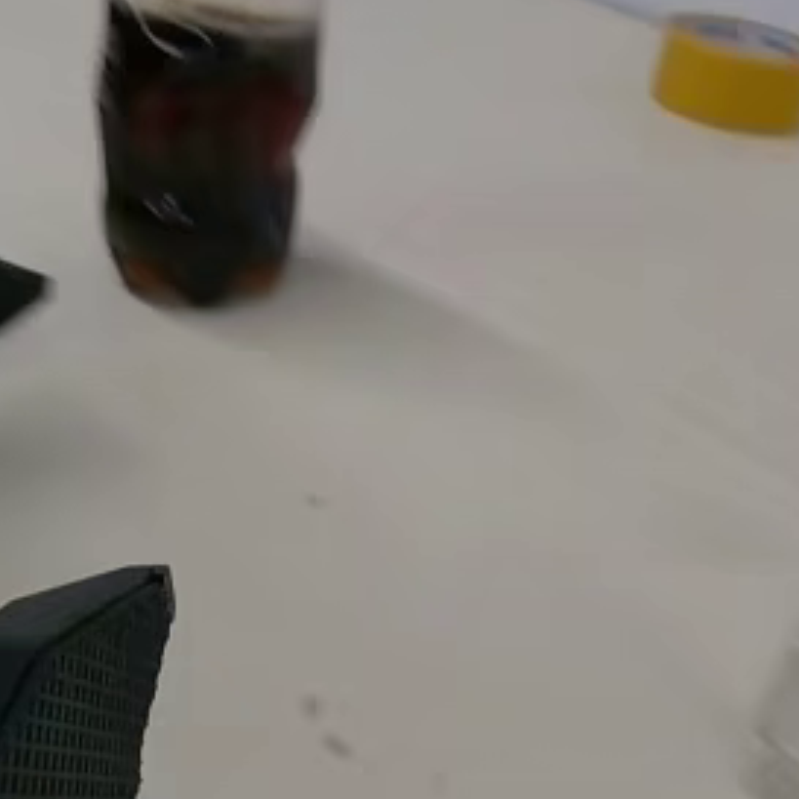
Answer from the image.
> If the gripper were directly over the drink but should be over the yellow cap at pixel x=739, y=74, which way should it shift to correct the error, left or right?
Right
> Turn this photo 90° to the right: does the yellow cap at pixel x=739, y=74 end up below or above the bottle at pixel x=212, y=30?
Below
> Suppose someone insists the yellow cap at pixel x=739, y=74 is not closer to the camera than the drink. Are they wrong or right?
Right
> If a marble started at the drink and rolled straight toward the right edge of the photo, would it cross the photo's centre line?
Yes
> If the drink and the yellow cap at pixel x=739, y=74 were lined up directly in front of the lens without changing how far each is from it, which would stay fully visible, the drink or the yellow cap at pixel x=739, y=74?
The drink
